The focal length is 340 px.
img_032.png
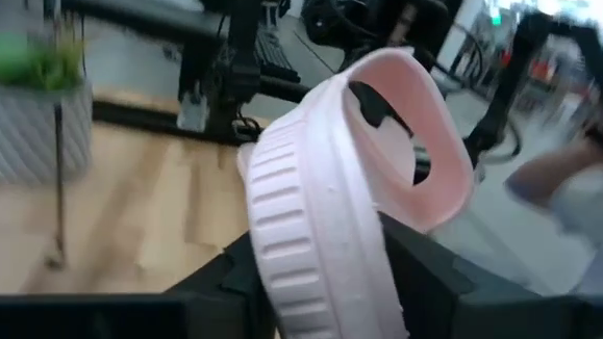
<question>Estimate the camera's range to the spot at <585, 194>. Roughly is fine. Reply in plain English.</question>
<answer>Roughly 75 centimeters from the viewpoint.</answer>
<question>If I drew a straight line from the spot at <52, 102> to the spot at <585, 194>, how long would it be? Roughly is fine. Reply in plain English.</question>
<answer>My estimate is 100 centimeters.</answer>
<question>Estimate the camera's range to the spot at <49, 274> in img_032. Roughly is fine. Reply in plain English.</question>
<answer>Roughly 34 centimeters from the viewpoint.</answer>
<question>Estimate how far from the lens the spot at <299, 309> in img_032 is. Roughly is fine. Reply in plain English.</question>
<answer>Looks like 7 centimeters.</answer>
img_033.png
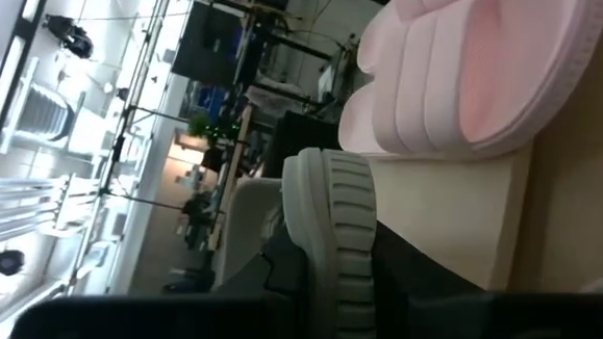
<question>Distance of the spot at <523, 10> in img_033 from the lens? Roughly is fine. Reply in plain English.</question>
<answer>The spot at <523, 10> in img_033 sits about 19 centimeters away.</answer>
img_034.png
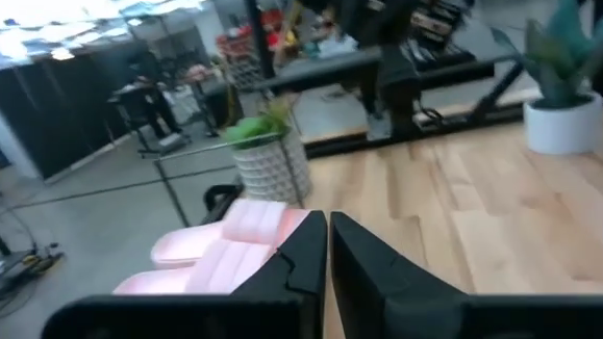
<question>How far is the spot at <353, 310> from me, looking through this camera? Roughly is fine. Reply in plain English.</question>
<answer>It's roughly 8 centimeters from the lens.</answer>
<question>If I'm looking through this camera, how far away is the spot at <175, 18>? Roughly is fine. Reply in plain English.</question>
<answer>It's 426 centimeters away.</answer>
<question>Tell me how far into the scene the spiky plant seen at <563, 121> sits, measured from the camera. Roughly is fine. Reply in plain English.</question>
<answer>51 centimeters.</answer>
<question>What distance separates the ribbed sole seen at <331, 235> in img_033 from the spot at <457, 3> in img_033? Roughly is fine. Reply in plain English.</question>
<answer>Straight line: 20 centimeters.</answer>
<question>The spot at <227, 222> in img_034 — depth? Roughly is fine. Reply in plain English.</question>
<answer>It's about 42 centimeters away.</answer>
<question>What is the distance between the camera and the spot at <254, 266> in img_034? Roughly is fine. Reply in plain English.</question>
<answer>Roughly 35 centimeters.</answer>
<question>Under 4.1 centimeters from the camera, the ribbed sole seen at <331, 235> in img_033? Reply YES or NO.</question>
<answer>NO</answer>
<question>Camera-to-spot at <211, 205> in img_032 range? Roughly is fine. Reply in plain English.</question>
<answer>51 centimeters from the camera.</answer>
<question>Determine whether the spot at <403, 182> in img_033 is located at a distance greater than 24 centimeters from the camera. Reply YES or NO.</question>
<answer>YES</answer>
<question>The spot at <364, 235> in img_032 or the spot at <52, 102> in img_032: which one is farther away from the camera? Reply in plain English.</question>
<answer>Looks like the spot at <52, 102> in img_032.</answer>
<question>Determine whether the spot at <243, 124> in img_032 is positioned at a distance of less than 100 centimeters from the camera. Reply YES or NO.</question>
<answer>YES</answer>
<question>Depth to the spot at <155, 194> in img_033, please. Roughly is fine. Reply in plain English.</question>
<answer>428 centimeters from the camera.</answer>
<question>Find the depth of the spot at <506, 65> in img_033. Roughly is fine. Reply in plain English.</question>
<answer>The depth is 19 centimeters.</answer>
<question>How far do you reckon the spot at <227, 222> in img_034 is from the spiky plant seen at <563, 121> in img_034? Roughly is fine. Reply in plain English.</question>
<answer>approx 51 centimeters</answer>
